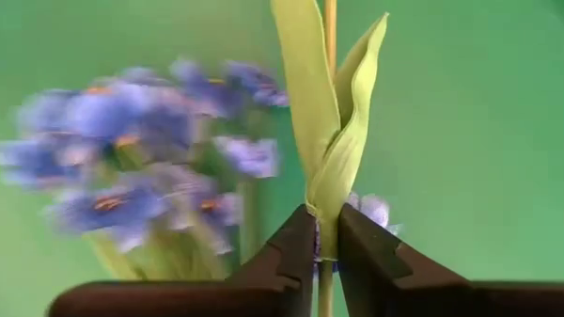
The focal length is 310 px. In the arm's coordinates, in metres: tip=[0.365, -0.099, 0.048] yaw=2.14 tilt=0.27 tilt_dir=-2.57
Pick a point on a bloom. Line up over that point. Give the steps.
Bloom: at (119, 208)
Going straight down, the gripper lands at: (320, 218)
Offset right in the image ≈ -0.098 m
Offset up in the image ≈ -0.006 m, after correcting for the viewing angle (in raw pixels, the point is above the landing spot)
Image right, in the arm's axes = (cos(yaw), sin(yaw)) = (cos(2.14), sin(2.14)) = (-0.539, 0.842)
Image up, in the arm's axes = (-sin(yaw), cos(yaw)) = (-0.842, -0.539)
Move = offset right × image right + offset up × image up = -0.098 × (-0.539, 0.842) + (-0.006) × (-0.842, -0.539) = (0.058, -0.079) m
New position = tip + move = (0.365, -0.099) + (0.058, -0.079) = (0.423, -0.178) m
Distance to move = √(0.058² + (-0.079)²) = 0.098 m
Already lined up (within 0.02 m)? 0.098 ≥ 0.02, so no
